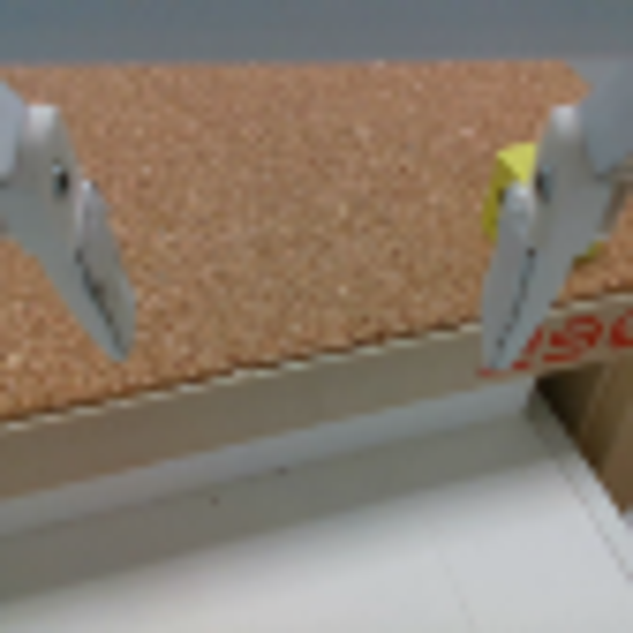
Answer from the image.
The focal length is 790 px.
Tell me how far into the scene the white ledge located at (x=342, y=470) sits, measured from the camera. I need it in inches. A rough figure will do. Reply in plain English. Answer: Estimated at 14 inches.
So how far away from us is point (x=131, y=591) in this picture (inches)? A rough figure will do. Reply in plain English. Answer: Its depth is about 13 inches.
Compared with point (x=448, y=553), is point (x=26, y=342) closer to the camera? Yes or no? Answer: yes
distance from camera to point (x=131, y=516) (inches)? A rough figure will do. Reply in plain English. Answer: Point (x=131, y=516) sits about 14 inches away.
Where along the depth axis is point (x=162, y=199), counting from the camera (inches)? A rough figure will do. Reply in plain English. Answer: Somewhere near 13 inches.
